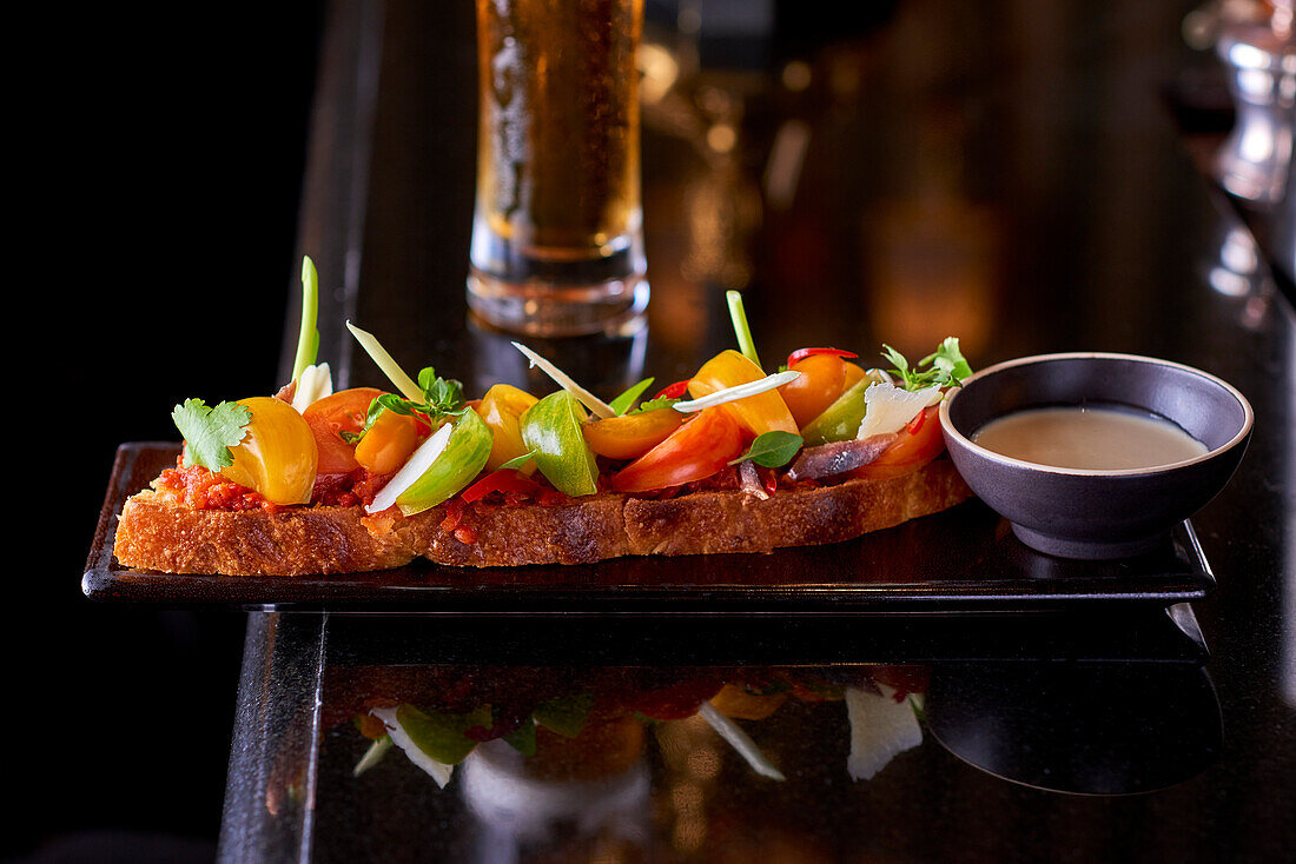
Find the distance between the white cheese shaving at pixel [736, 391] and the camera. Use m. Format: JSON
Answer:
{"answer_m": 0.625}
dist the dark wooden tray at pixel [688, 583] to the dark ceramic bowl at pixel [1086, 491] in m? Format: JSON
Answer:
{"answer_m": 0.111}
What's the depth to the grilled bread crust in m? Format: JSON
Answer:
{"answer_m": 0.621}
